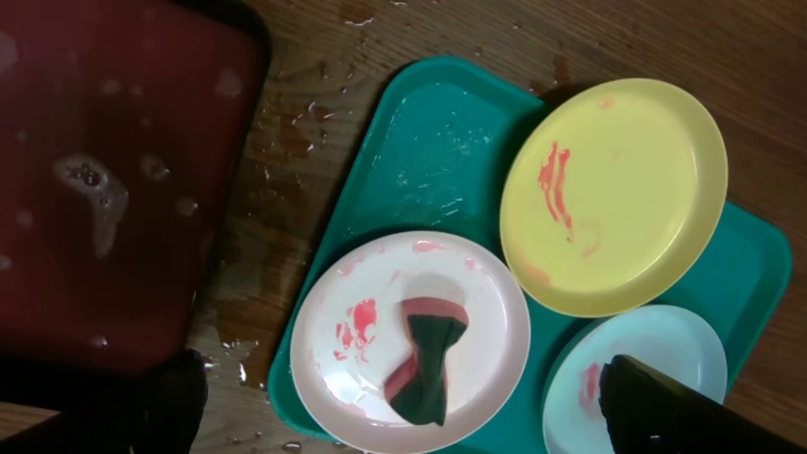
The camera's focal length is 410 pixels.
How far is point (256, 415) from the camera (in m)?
0.322
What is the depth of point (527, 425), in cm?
37.2
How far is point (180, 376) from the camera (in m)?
0.085
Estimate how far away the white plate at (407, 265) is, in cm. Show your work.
Real span ≈ 18.5 cm
Edge pixels: (291, 341), (528, 341)
Span in the image = 528 − 291 = 237 px
Distance = focal length × real span ÷ span in the image = 410 × 18.5 ÷ 237 = 32.0 cm
